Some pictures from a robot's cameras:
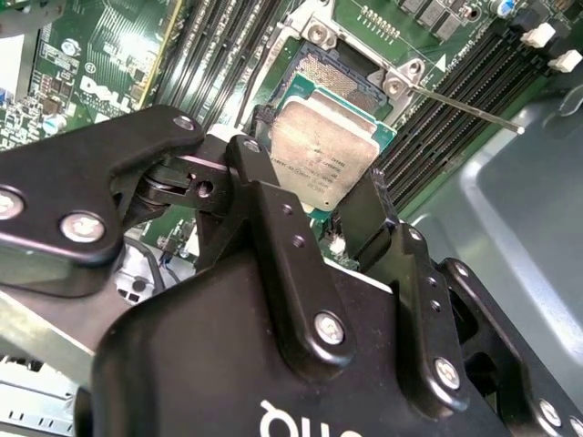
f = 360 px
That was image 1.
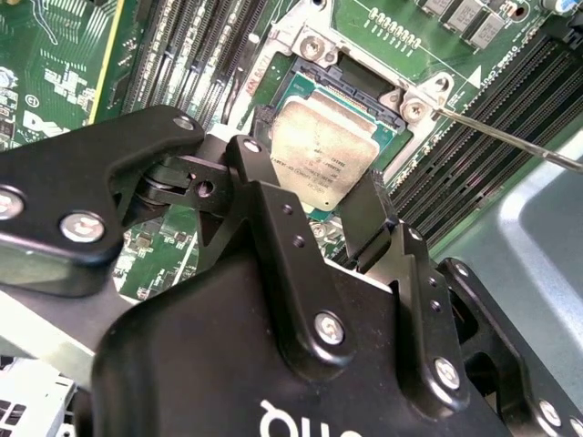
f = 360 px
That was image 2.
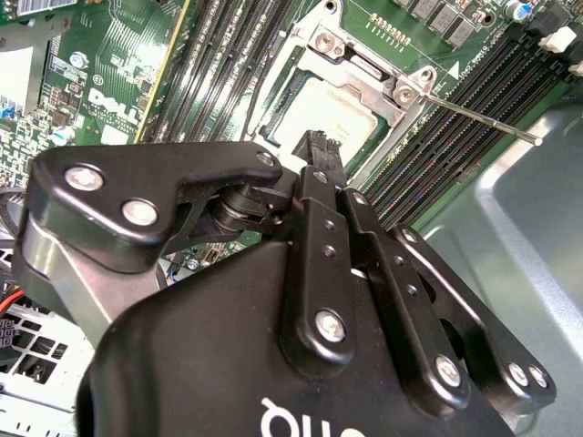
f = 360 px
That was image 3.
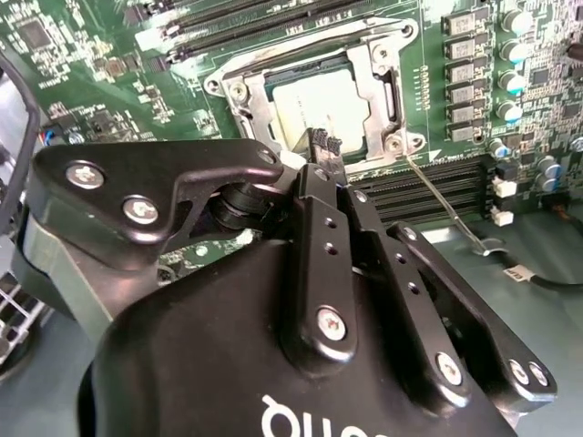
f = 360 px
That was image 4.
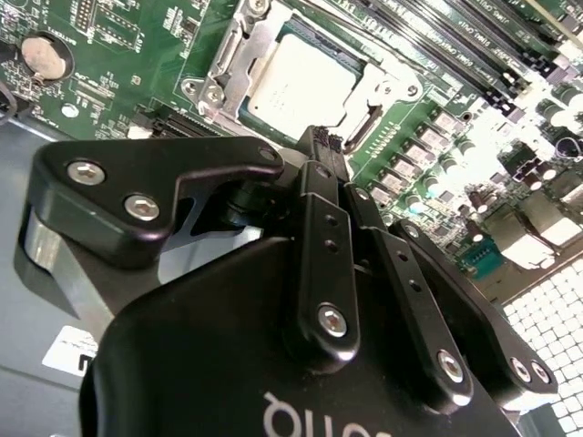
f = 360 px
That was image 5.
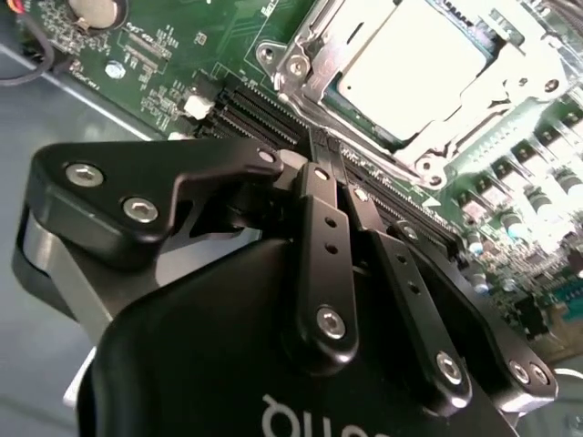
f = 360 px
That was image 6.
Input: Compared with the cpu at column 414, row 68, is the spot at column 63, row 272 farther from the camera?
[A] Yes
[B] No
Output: [B]
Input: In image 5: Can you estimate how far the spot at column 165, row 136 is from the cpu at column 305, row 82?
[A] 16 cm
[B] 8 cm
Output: [B]
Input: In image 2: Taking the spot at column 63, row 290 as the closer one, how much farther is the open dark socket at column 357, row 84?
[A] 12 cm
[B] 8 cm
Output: [B]
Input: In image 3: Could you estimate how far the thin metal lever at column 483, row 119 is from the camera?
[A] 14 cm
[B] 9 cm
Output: [A]
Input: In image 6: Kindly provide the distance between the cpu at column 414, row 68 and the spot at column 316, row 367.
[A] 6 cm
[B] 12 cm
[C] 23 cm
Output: [B]
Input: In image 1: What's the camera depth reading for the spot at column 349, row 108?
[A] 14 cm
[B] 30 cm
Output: [A]
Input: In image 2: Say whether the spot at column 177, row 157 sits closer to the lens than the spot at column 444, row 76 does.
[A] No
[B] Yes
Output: [B]
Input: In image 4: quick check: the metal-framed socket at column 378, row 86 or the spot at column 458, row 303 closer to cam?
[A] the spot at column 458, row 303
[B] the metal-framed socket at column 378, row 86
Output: [A]
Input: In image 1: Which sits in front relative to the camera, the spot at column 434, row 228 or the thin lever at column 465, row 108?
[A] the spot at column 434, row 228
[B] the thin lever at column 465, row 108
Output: [B]
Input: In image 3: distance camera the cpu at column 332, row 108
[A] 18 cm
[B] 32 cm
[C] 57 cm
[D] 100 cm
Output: [A]
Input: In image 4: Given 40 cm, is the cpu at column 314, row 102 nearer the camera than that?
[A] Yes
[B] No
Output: [A]
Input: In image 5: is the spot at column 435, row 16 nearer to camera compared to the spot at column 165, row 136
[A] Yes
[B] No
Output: [A]
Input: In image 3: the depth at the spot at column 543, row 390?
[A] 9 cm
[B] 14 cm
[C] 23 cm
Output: [A]
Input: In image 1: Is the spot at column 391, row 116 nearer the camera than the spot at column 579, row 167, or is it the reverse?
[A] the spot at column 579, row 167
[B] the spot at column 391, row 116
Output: [A]
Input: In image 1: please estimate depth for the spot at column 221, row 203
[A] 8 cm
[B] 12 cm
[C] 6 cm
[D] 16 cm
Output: [B]
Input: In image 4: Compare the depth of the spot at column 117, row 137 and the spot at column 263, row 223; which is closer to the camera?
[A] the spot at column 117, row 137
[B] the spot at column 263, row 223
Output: [B]
